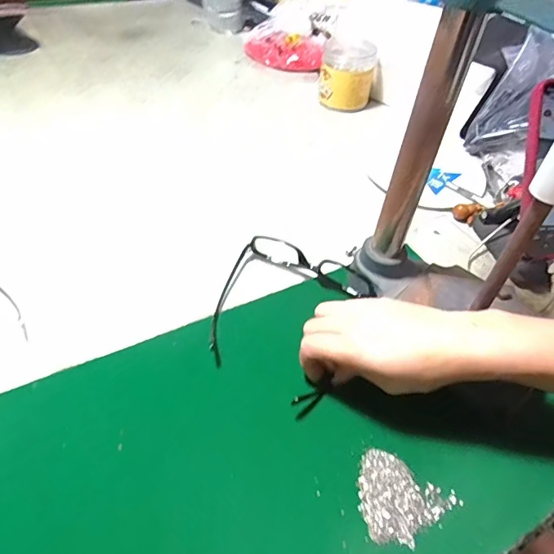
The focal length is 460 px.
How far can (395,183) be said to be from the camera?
386mm

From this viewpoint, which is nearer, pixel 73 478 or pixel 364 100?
pixel 73 478

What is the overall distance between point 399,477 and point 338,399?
0.074m

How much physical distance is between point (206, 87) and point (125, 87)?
0.445ft

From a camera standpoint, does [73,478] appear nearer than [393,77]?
Yes

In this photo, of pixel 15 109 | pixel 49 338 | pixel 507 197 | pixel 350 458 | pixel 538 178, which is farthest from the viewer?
pixel 15 109

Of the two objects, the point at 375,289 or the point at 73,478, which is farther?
the point at 375,289

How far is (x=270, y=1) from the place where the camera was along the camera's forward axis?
0.979 meters

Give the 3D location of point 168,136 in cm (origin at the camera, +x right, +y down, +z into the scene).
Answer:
(-17.1, -22.1, 72.2)

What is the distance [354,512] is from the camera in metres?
0.318

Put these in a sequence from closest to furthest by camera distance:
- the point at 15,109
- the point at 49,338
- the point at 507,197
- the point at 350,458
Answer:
1. the point at 350,458
2. the point at 49,338
3. the point at 507,197
4. the point at 15,109

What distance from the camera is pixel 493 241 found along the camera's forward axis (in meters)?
0.525

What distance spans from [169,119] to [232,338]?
0.472 metres

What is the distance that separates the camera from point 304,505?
31.9 cm

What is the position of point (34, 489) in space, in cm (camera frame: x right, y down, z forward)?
(-16.5, 14.4, 31.1)

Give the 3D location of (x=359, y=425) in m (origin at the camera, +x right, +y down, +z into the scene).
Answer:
(0.066, 0.118, 0.363)

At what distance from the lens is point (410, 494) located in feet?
1.073

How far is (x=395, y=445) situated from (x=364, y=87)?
0.567 m

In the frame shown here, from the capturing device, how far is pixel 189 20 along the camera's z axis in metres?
0.991

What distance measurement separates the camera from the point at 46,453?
1.075 feet

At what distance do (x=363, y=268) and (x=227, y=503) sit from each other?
24.2 centimetres

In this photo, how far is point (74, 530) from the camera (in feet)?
0.973

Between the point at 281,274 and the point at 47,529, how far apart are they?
0.962 ft
